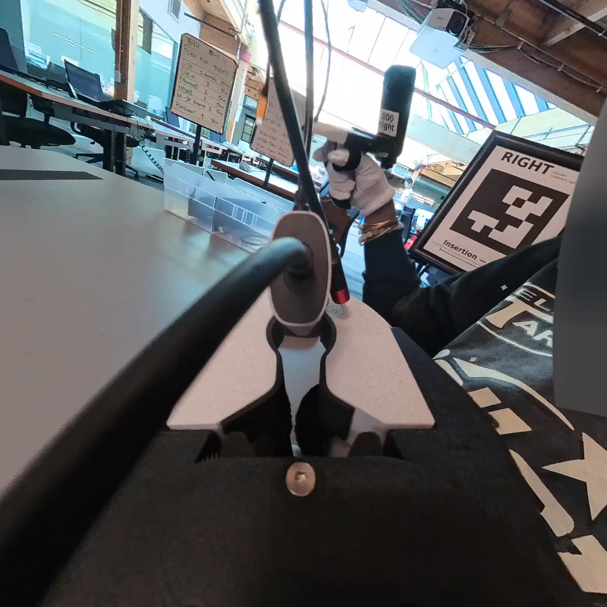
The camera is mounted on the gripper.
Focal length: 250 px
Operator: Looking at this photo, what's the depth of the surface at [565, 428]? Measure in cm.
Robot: 17.7 cm.
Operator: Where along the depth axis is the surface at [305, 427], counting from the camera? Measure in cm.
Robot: 20.5 cm.
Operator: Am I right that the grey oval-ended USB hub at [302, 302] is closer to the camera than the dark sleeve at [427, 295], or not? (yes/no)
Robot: Yes.
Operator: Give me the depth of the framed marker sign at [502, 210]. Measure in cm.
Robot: 54.0 cm.
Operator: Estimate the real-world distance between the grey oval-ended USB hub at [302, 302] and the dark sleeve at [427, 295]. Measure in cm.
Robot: 40.3 cm.
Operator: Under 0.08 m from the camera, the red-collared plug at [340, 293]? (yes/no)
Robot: No.
